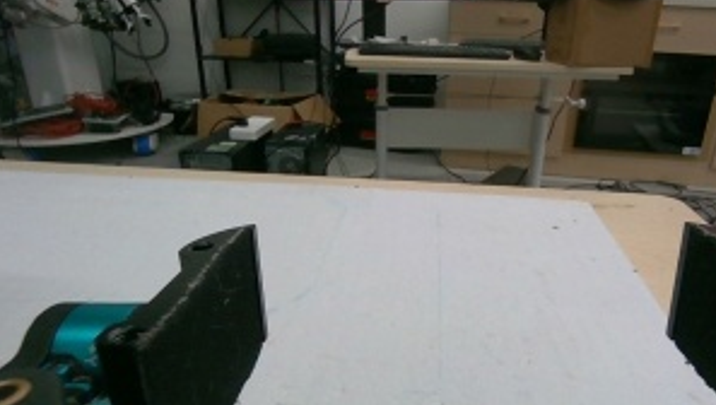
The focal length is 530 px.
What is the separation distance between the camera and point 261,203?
42.0 centimetres

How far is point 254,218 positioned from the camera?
0.396 meters

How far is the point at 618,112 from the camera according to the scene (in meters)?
2.500

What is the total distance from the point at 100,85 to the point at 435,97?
6.280ft

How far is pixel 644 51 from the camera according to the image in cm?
141.4

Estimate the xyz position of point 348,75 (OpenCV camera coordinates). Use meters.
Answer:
(-0.044, -0.700, 2.981)

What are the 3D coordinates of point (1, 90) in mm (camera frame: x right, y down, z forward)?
(-1755, -549, 2818)

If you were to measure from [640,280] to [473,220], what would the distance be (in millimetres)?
126

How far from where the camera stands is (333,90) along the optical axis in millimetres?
3033

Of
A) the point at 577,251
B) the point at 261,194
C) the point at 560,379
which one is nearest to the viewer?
the point at 560,379

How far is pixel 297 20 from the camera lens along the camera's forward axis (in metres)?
3.441

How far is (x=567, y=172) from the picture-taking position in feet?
8.468

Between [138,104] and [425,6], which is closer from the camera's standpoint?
[425,6]

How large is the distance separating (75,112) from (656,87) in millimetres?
2939

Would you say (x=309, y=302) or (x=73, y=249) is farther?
(x=73, y=249)

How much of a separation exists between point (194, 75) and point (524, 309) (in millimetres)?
3500

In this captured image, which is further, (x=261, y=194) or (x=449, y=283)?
(x=261, y=194)

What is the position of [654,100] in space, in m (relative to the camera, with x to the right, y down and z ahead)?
(1.446, -0.503, 2.444)

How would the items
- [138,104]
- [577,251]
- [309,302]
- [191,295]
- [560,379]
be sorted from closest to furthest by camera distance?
[191,295], [560,379], [309,302], [577,251], [138,104]

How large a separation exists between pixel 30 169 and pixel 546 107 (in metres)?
1.714

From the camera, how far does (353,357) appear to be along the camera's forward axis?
236 millimetres

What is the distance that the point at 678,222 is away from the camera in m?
0.430

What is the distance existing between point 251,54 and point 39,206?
2.941 meters
